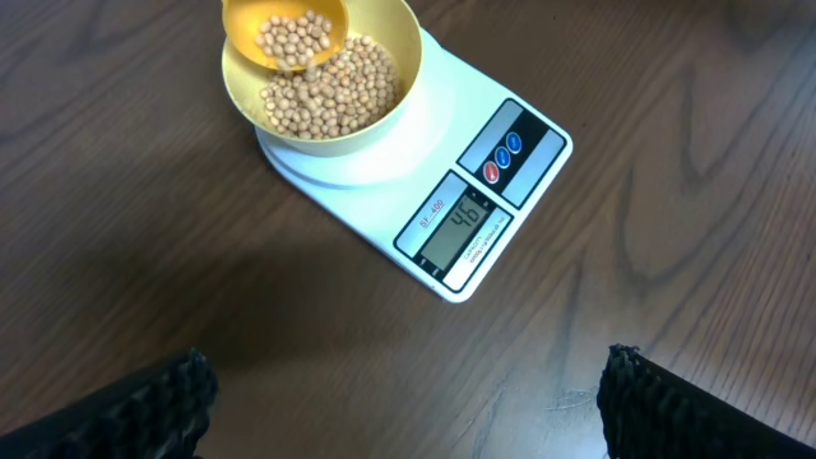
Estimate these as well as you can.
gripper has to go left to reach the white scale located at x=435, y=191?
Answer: no
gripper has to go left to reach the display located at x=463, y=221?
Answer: no
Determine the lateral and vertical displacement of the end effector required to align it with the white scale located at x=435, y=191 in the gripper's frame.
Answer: 0.7 inches to the right, 1.1 inches down
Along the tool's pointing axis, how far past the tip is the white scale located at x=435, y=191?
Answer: approx. 7.6 inches
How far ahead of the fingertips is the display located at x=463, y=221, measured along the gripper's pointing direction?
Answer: approx. 7.2 inches
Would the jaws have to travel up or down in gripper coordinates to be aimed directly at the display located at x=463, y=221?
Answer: down
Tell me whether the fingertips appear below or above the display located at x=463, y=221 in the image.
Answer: below
